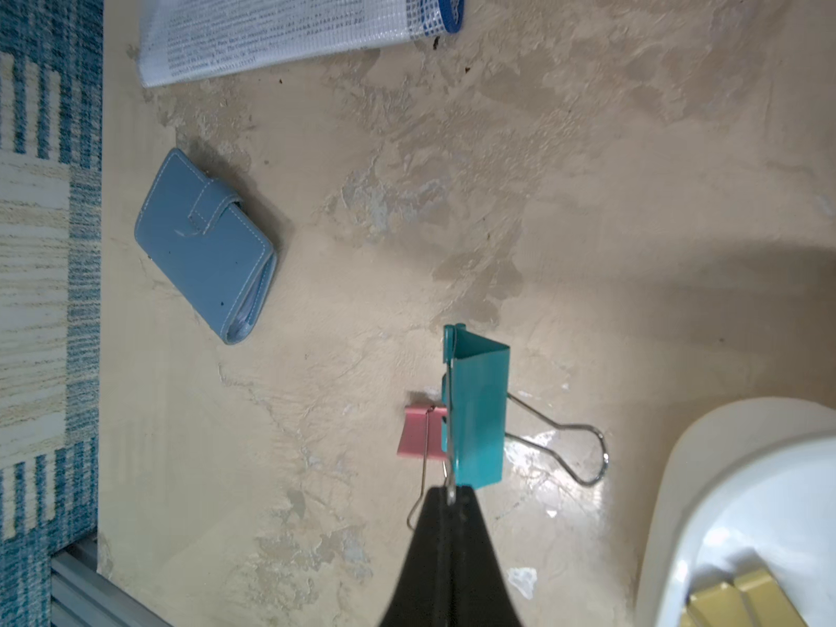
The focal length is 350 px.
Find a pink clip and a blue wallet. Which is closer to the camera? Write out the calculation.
Pink clip: at (419, 434), depth ≈ 18.7 cm
Blue wallet: at (207, 244), depth ≈ 21.2 cm
Depths: 18.7 < 21.2
Closer to the camera: pink clip
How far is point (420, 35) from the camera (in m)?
0.166
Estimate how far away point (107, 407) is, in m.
0.294
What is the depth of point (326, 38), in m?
0.182
